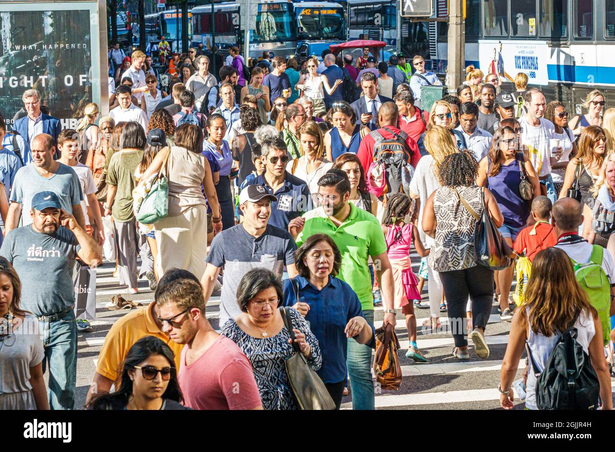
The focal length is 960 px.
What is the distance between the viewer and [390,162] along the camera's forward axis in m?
10.1

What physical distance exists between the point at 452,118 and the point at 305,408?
726cm

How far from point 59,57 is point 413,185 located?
6.42m

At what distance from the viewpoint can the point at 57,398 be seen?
20.0 ft

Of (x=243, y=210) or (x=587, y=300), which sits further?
(x=243, y=210)

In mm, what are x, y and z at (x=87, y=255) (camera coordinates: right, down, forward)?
(-1484, 200, 6480)

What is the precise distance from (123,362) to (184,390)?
1.16 ft

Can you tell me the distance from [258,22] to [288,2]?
1.59m

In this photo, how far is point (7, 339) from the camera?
5.26m

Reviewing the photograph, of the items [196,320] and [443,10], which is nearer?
[196,320]

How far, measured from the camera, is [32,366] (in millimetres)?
5340

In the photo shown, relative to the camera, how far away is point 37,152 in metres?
7.88

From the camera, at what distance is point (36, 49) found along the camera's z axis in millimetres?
13430

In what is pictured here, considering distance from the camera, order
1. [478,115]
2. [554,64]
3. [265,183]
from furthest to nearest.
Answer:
[554,64] → [478,115] → [265,183]

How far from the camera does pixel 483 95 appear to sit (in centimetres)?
1281

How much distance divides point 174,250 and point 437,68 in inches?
821

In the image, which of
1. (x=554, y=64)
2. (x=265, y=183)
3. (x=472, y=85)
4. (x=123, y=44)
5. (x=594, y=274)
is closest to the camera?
(x=594, y=274)

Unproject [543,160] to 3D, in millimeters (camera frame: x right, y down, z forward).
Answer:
(2666, -746, 10844)

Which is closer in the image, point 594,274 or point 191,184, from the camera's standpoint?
point 594,274

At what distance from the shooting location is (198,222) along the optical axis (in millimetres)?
9086

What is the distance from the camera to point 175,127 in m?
11.6

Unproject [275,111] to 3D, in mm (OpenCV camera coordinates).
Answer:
(-451, -1620, 13547)

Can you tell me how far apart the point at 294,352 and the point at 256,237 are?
1638 mm
